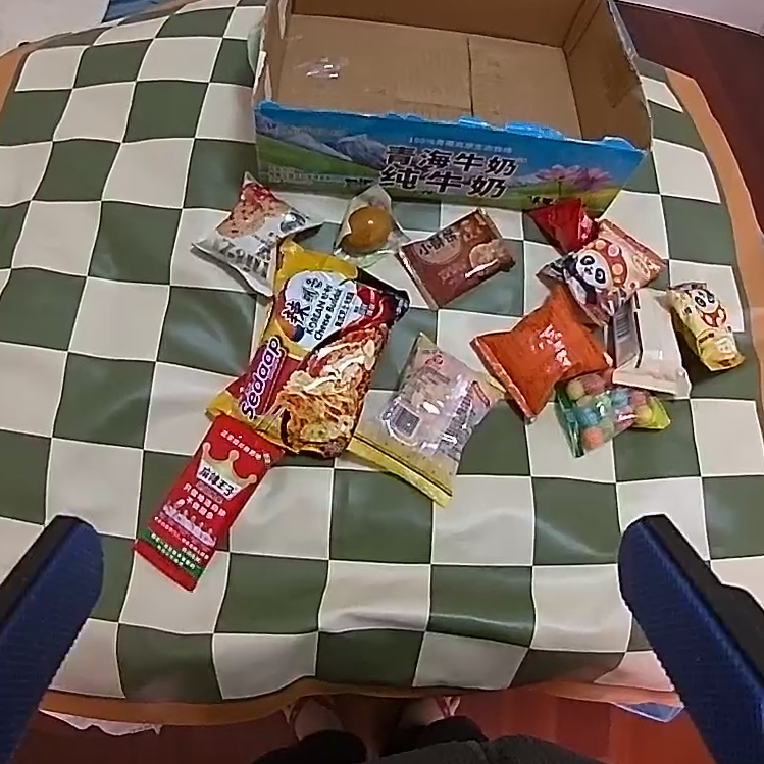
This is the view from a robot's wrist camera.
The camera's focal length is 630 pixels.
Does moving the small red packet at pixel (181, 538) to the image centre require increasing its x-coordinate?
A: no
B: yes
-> B
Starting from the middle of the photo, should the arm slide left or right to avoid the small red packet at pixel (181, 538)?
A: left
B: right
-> B
